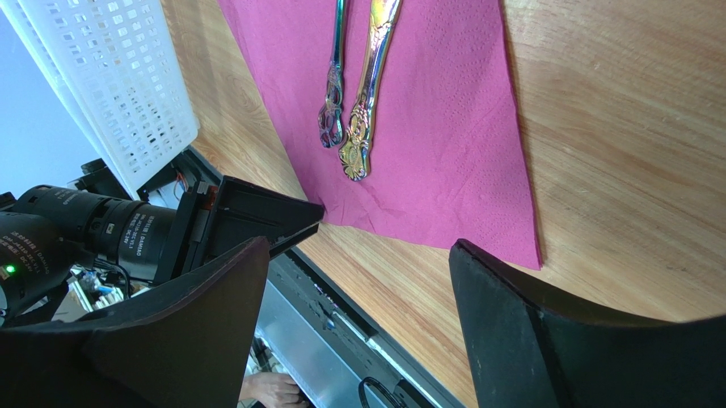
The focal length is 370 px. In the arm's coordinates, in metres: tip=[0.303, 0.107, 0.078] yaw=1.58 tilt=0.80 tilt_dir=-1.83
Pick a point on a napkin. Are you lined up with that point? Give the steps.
Napkin: pixel (426, 127)
Going straight down, the gripper lands at: (448, 177)
Offset right in the picture ≈ -0.018 m
Offset up in the picture ≈ 0.021 m
Picture right, in the arm's axes = (cos(yaw), sin(yaw)) = (cos(1.58), sin(1.58)) = (-0.009, 1.000)
Picture up, in the arm's axes = (-sin(yaw), cos(yaw)) = (-1.000, -0.009)
Move = offset right · picture right + offset up · picture up = -0.018 · (-0.009, 1.000) + 0.021 · (-1.000, -0.009) = (-0.021, -0.018) m
New position = tip + move = (0.303, 0.107) + (-0.021, -0.018) = (0.282, 0.089) m
Length of the move = √((-0.021)² + (-0.018)²) = 0.028 m
Lined up (within 0.02 m)? 0.028 ≥ 0.02, so no
